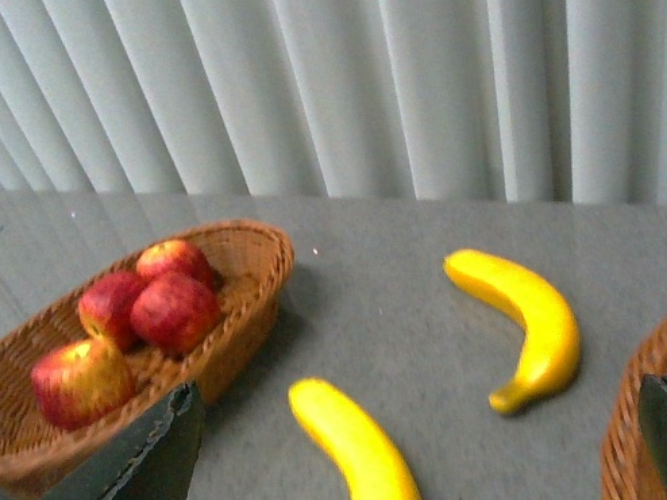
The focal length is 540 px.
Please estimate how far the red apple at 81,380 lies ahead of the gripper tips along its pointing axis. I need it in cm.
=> Roughly 22.3 cm.
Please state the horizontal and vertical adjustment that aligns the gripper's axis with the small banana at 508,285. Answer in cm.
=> Right: 10.7 cm, then down: 15.1 cm.
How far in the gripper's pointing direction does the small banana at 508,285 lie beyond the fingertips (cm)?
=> Roughly 28.3 cm.
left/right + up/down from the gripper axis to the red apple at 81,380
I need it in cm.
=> Left: 21.3 cm, then down: 19.6 cm.
